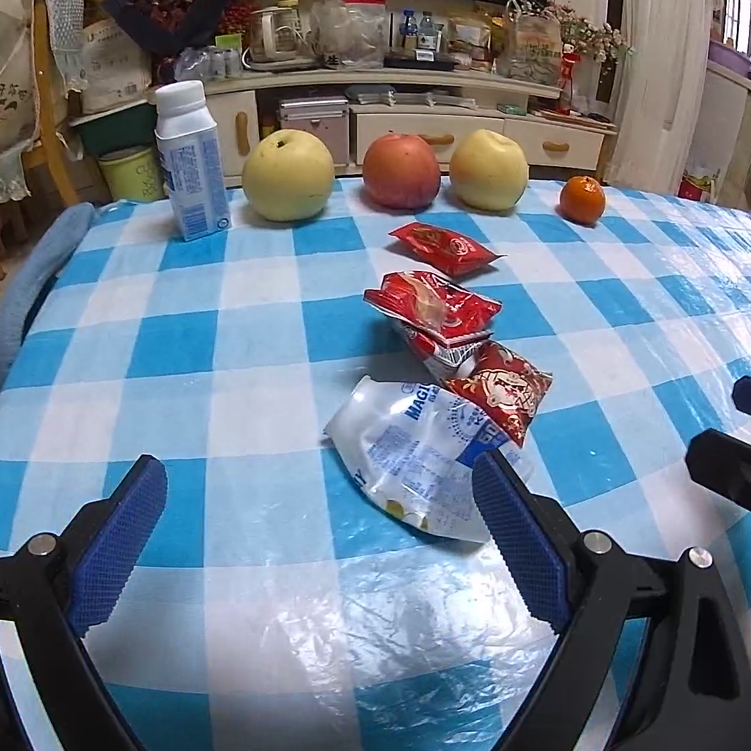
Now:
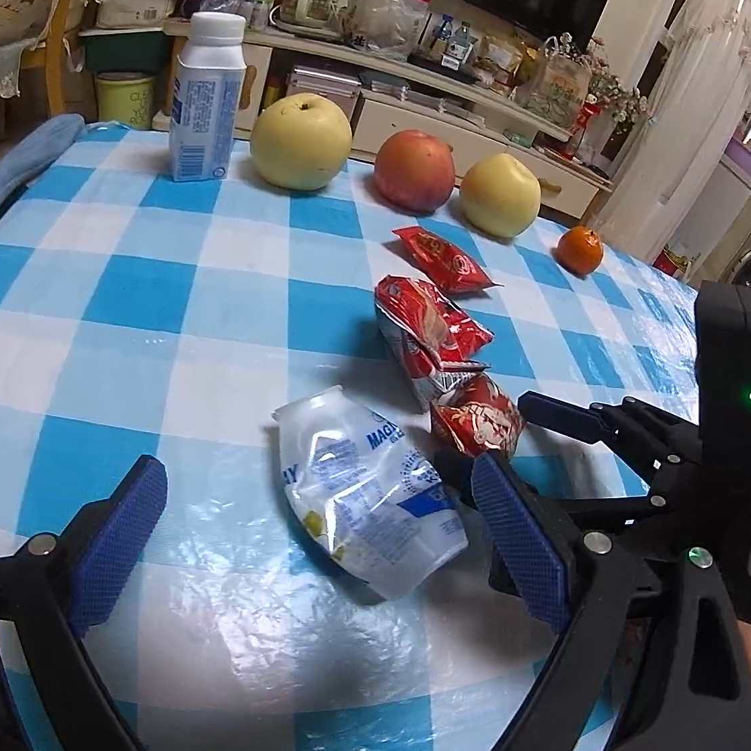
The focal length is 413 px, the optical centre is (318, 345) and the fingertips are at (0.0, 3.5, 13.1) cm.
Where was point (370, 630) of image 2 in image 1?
[422, 600]
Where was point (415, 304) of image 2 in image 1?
[405, 294]
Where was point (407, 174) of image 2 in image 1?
[391, 177]
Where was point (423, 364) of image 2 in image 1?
[425, 345]
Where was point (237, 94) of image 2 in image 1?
[219, 148]
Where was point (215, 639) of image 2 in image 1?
[274, 626]
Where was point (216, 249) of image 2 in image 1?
[232, 291]
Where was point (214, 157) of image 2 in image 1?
[214, 211]
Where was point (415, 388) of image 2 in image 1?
[428, 368]
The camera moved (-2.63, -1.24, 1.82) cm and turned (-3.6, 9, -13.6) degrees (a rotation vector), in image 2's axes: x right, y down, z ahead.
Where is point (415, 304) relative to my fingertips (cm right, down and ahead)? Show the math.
In image 1: (405, 294)
Lens distortion: small
Corrected for the turn = (405, 294) rotated by (3.6, -9, 13.6) degrees = (352, 283)
Shift in x = 352 - 415 = -63 px
Pixels from centre = 352 - 318 = 34 px
Depth = (focal length * move right - pixels from centre * move ahead) / shift = (413 * (-2.63) - 34 * 1.82) / (-63) = (-1086.19 - 61.88) / (-63) = -1148.07 / (-63) = 18.2 cm
Right of the camera = (x - centre x) * depth / focal length = (415 - 318) * 18.2 / 413 = 4.3 cm
Down from the camera = (y - centre y) * depth / focal length = (304 - 345) * 18.2 / 413 = -1.8 cm
From the fingertips = (right, down, depth) - fingertips = (4.3, -1.8, 18.2) - (0.0, 3.5, 13.1) = (4.3, -5.3, 5.1) cm
Would the fingertips close on that exact spot? no
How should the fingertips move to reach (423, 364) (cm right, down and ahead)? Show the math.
In image 1: (425, 345)
Lens distortion: small
Corrected for the turn = (425, 345) rotated by (3.6, -9, 13.6) degrees = (359, 337)
Shift in x = 359 - 423 = -64 px
Pixels from centre = 359 - 318 = 41 px
Depth = (focal length * move right - pixels from centre * move ahead) / shift = (413 * (-2.63) - 41 * 1.82) / (-64) = (-1086.19 - 74.62) / (-64) = -1160.81 / (-64) = 18.1 cm
Right of the camera = (x - centre x) * depth / focal length = (423 - 318) * 18.1 / 413 = 4.6 cm
Down from the camera = (y - centre y) * depth / focal length = (364 - 345) * 18.1 / 413 = 0.8 cm
From the fingertips = (right, down, depth) - fingertips = (4.6, 0.8, 18.1) - (0.0, 3.5, 13.1) = (4.6, -2.7, 5.0) cm
Would the fingertips close on that exact spot? no
